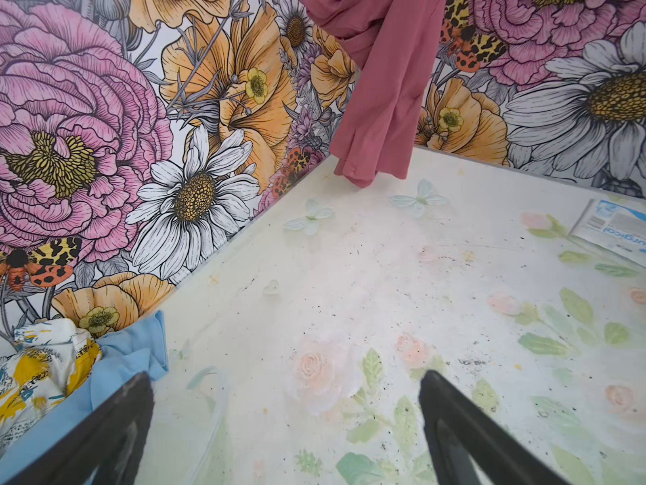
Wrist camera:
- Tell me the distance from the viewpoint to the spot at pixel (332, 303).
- 0.492m
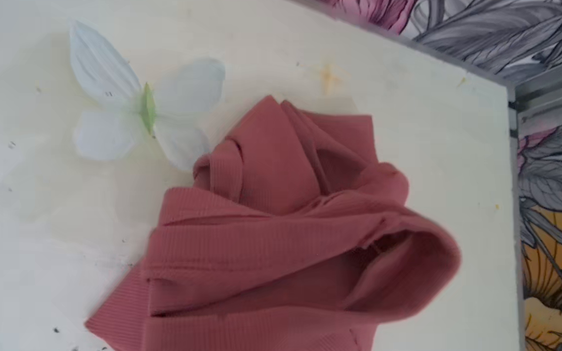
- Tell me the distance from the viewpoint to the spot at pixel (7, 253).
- 0.149m
